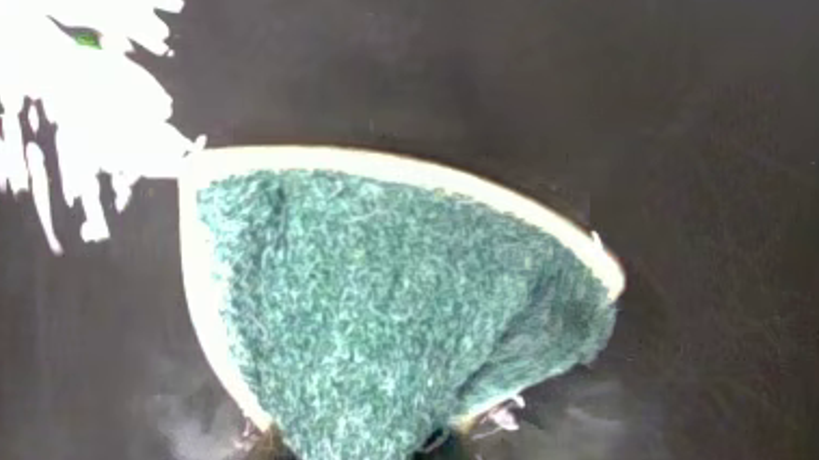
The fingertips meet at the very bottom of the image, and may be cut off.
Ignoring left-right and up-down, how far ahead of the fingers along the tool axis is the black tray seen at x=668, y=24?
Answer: Approximately 1.3in
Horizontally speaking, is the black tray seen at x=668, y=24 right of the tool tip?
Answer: Yes
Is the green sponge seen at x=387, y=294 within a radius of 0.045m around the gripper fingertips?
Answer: Yes
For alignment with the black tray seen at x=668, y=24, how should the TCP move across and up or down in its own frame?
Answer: 1.8in right, 2.0in up
